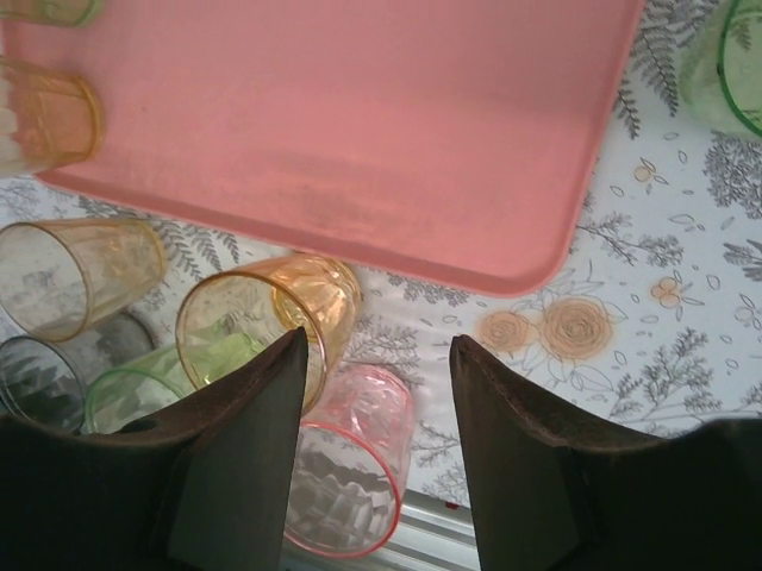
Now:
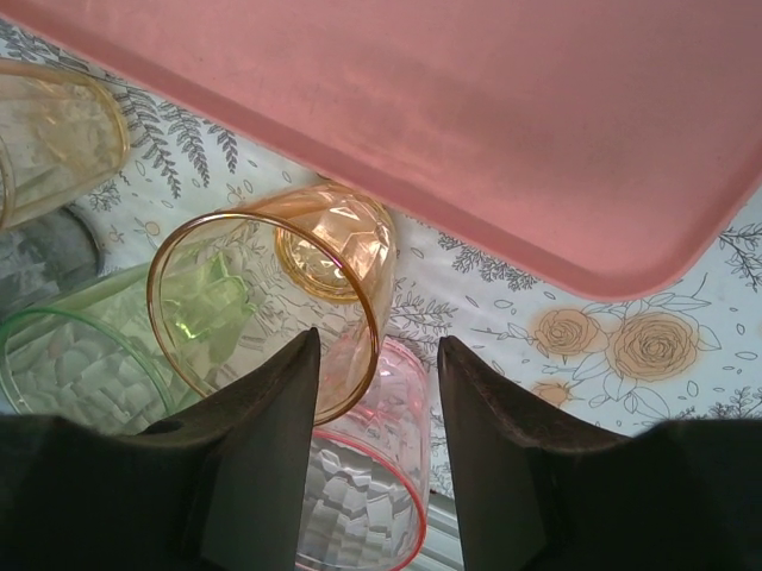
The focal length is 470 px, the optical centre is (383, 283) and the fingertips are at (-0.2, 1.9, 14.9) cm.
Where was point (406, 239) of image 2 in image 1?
[366, 285]
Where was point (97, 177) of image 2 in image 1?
[146, 284]
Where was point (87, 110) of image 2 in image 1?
[136, 239]
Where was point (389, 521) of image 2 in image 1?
[368, 511]
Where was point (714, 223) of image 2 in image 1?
[570, 219]
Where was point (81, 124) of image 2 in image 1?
[133, 249]
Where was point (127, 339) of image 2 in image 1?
[169, 380]
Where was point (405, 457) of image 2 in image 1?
[386, 459]
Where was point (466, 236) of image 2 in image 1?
[406, 271]
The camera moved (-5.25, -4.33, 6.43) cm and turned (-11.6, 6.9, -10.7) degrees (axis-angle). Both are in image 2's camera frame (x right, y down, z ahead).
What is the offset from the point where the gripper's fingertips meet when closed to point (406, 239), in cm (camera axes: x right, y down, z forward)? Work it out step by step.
Match in image 1: (366, 285)
Lens distortion: small
Corrected for the turn = (366, 285) rotated by (11.6, -6.9, 10.7) degrees = (317, 180)
Disparity in x = 317 − 406 = -89 px
Pixels from centre = 317 − 383 = -66 px
Depth = (focal length × move right − pixels from centre × move ahead) / disparity = (470 × (-5.25) − (-66) × 6.43) / (-89) = (-2467.5 − (-424.38)) / (-89) = -2043.12 / (-89) = 23.0 cm
Right of the camera = (x − centre x) × depth / focal length = (406 − 383) × 23.0 / 470 = 1.1 cm
Down from the camera = (y − centre y) × depth / focal length = (239 − 283) × 23.0 / 470 = -2.2 cm
Offset = (right, down, depth) − fingertips = (1.1, -2.2, 23.0) − (-0.2, 1.9, 14.9) = (1.3, -4.1, 8.1) cm
Would the fingertips close on that exact spot? no
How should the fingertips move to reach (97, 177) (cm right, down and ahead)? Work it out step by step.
Match in image 1: (146, 284)
Lens distortion: small
Corrected for the turn = (146, 284) rotated by (11.6, -6.9, 10.7) degrees = (75, 129)
Disparity in y = 129 − 177 = -48 px
Pixels from centre = 129 − 283 = -154 px
Depth = (focal length × move down − pixels from centre × move ahead) / disparity = (470 × (-4.33) − (-154) × 6.43) / (-48) = (-2035.1 − (-990.22)) / (-48) = -1044.88 / (-48) = 21.8 cm
Right of the camera ≈ -13.4 cm
Down from the camera ≈ -5.0 cm
Offset = (right, down, depth) − fingertips = (-13.4, -5.0, 21.8) − (-0.2, 1.9, 14.9) = (-13.2, -6.9, 6.9) cm
Would the fingertips close on that exact spot? no
